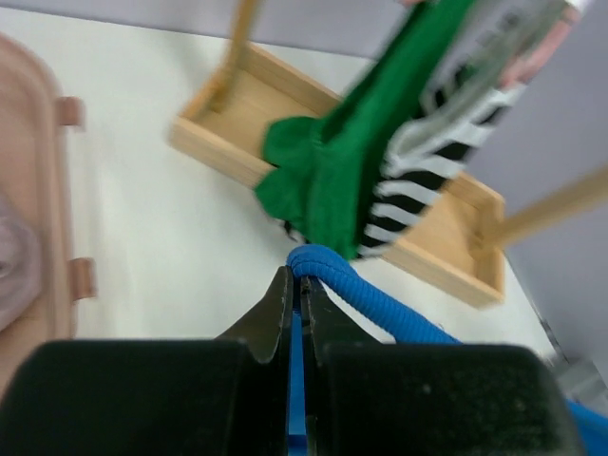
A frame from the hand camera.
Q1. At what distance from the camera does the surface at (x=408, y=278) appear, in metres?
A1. 0.604 m

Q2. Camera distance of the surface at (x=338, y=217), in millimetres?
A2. 407 mm

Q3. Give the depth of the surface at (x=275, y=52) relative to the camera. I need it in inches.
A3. 29.1 in

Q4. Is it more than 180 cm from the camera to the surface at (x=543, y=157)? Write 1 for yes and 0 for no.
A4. 0

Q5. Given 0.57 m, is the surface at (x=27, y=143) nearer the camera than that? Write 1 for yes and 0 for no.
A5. 1

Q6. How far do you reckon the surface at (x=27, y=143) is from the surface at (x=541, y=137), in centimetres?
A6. 82.1 cm

